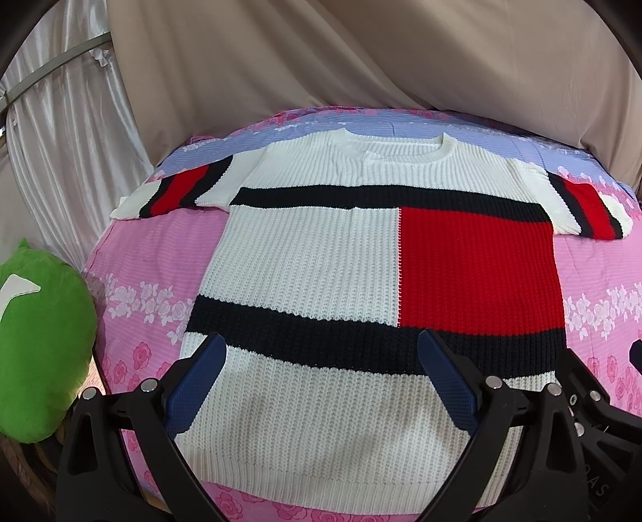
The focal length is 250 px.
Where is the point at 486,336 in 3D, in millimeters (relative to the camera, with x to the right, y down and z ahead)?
(160, 72, 189)

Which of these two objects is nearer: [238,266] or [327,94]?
[238,266]

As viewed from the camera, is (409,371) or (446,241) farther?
(446,241)

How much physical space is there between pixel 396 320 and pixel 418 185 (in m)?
0.204

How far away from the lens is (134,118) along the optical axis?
436 millimetres

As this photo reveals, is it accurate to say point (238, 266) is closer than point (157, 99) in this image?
Yes

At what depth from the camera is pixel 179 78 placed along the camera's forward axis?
0.449 metres

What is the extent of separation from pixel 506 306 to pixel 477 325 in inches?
1.75

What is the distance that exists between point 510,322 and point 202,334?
1.054 ft

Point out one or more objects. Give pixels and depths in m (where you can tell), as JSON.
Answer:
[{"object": "green plush toy", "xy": [40, 341]}, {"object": "beige drape", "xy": [341, 52], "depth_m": 0.400}, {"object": "bed", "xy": [133, 249], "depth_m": 0.355}, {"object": "sweater", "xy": [321, 257], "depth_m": 0.271}]

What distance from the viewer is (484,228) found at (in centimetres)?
26.0

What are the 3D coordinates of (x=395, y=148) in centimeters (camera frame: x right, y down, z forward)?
(13.3, -20.0, 38.9)

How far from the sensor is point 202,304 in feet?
0.826

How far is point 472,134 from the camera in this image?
0.402m

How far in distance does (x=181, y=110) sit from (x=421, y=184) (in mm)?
669

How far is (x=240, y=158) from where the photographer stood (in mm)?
432

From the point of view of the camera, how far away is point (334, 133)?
0.424 metres

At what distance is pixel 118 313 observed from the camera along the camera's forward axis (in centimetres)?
27.8
